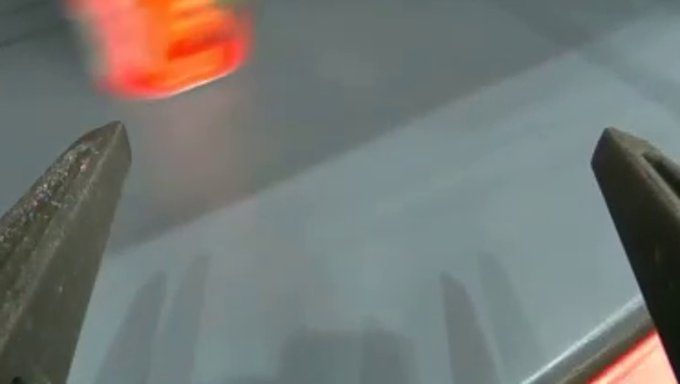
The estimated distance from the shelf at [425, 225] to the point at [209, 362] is 8.6 centimetres.
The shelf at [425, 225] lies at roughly 21.2 centimetres from the camera.
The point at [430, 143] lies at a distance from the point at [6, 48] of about 20.0 centimetres.
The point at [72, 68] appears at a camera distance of 26.6 centimetres.
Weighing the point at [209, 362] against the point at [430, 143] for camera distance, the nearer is the point at [209, 362].
